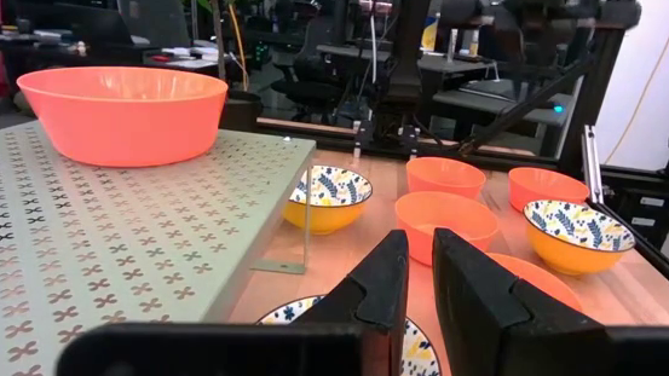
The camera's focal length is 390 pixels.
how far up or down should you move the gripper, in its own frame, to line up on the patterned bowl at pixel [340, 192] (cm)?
down 12.4 centimetres
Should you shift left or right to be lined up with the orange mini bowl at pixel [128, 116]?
left
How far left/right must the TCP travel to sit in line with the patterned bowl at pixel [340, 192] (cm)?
left 6.7 centimetres
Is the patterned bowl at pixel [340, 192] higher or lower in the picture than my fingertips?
higher
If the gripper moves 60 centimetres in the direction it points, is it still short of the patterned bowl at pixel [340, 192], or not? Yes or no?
no
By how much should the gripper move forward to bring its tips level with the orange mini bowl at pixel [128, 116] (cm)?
13.4 centimetres
